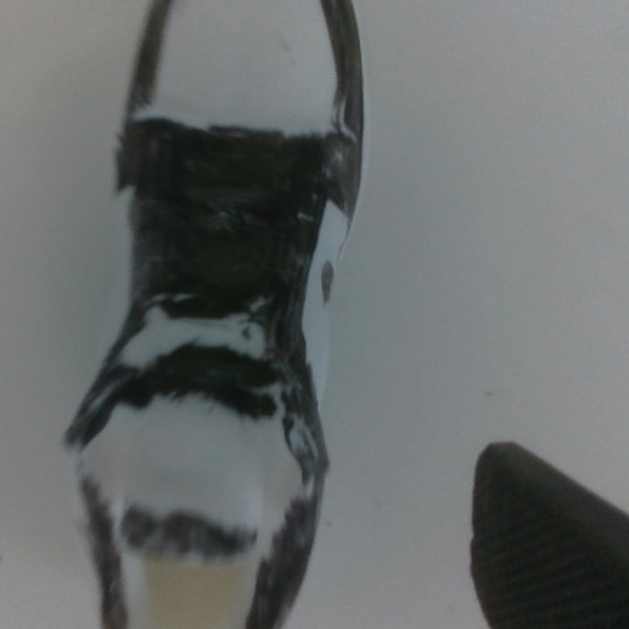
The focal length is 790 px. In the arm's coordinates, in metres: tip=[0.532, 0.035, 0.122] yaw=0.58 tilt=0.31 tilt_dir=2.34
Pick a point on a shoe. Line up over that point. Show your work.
Shoe: pixel (221, 332)
Going straight down, the gripper lands at: (241, 479)
Error right in the image ≈ -0.004 m
Error up in the image ≈ 0.025 m
Image right, in the arm's axes = (cos(yaw), sin(yaw)) = (cos(0.58), sin(0.58)) = (0.836, 0.548)
Image up, in the arm's axes = (-sin(yaw), cos(yaw)) = (-0.548, 0.836)
Move = error right * image right + error up * image up = -0.004 * (0.836, 0.548) + 0.025 * (-0.548, 0.836) = (-0.017, 0.019) m
Goal = tip + move = (0.532, 0.035) + (-0.017, 0.019) = (0.515, 0.054) m
Distance to move = sqrt((-0.017)^2 + 0.019^2) = 0.025 m
Lined up already (within 0.02 m)? 0.025 >= 0.02, so no
